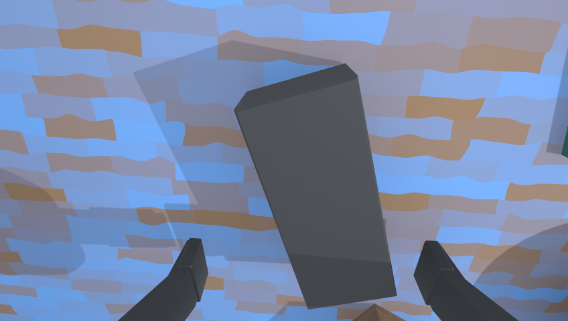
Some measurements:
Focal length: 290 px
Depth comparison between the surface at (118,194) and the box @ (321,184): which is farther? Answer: The surface at (118,194)
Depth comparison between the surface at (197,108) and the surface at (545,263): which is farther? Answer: The surface at (545,263)
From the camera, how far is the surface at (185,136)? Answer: About 0.122 metres
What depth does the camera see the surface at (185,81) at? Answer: About 0.112 metres
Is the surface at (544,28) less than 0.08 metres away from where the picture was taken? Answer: No
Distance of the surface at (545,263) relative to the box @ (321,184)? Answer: About 0.129 metres
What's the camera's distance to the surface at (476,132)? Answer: About 0.115 metres
